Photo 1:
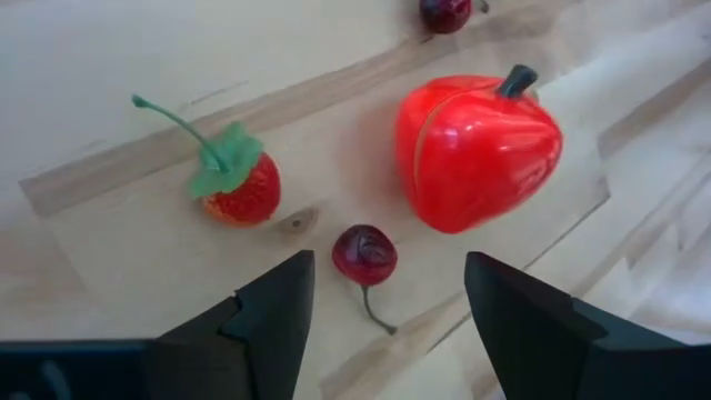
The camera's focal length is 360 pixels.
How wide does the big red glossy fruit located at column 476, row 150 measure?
56 mm
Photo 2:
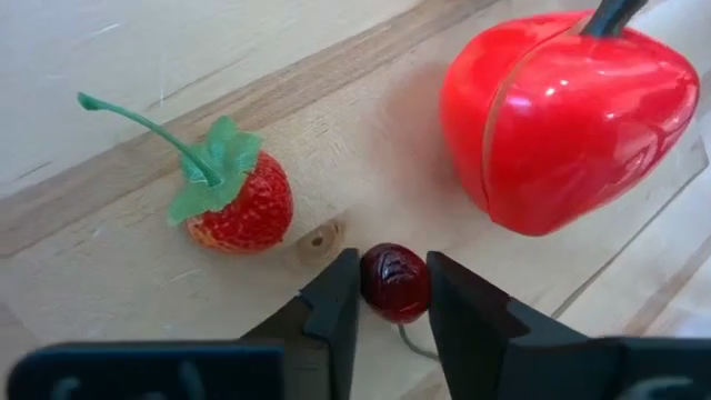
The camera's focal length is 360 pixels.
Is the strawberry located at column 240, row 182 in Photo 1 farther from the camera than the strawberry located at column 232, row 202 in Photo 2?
yes
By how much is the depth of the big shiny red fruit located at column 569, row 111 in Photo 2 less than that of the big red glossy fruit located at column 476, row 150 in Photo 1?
41 mm
